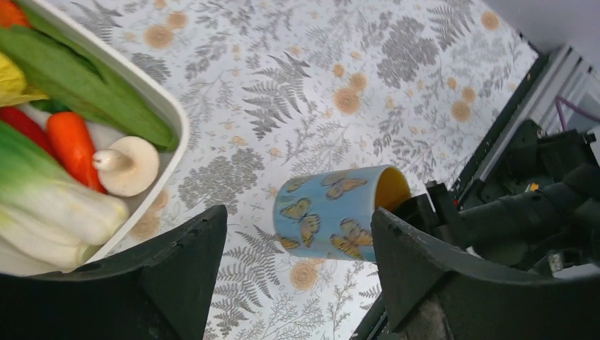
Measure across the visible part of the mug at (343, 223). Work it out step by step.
Actual size ≈ 7.8 cm
Edge pixels: (337, 171), (348, 259)
Size in pixels = √((348 − 337)² + (259 − 171)²) = 89 px
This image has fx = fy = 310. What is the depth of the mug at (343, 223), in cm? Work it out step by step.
Distance from the camera = focal length × actual size / size in pixels = 310 × 7.8 / 89 = 27.2 cm
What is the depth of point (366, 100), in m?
0.52
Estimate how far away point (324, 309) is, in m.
0.45
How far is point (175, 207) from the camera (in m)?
0.43
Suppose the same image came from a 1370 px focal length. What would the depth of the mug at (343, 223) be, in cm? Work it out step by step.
Distance from the camera = focal length × actual size / size in pixels = 1370 × 7.8 / 89 = 120.1 cm
